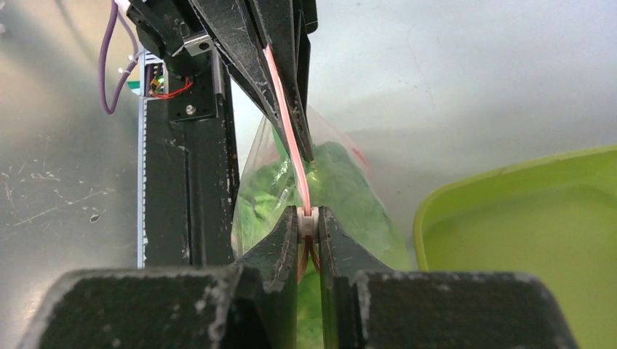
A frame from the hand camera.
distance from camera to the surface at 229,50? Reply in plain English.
Maybe 13.8 cm.
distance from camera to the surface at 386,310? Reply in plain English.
Maybe 3.2 cm.
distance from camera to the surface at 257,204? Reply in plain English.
Maybe 18.3 cm.
